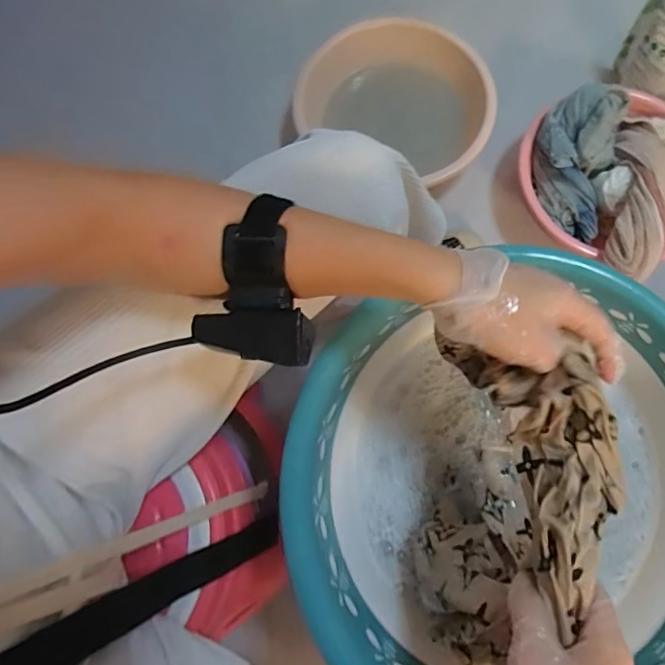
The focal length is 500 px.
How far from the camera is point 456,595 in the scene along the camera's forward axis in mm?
364

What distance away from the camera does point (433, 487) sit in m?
0.490

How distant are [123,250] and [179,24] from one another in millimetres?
979

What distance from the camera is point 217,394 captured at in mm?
443

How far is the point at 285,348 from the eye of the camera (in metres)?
0.308

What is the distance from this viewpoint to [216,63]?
3.630 ft

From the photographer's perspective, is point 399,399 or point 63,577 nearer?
point 63,577

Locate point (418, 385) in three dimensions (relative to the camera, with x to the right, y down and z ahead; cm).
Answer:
(9.1, 5.0, 50.3)

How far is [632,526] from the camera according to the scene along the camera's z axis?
454 mm

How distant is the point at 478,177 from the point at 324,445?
0.916 m

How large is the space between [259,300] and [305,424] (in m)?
0.133

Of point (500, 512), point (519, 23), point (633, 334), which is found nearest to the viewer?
point (633, 334)

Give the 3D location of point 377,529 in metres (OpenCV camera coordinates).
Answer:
(0.048, 0.173, 0.481)

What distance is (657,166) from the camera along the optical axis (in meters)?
0.642

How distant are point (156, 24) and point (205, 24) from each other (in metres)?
0.099

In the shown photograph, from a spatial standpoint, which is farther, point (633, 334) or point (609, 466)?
point (633, 334)

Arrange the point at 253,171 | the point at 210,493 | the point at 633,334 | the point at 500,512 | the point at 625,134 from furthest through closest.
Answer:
the point at 625,134 → the point at 210,493 → the point at 500,512 → the point at 633,334 → the point at 253,171

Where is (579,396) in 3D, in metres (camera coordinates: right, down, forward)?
(0.153, 0.038, 0.291)

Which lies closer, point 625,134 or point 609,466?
point 609,466

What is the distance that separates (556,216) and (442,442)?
1.409ft

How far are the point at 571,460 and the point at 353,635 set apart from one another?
210 millimetres

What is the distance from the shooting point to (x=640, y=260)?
602 mm

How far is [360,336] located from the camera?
1.391 ft
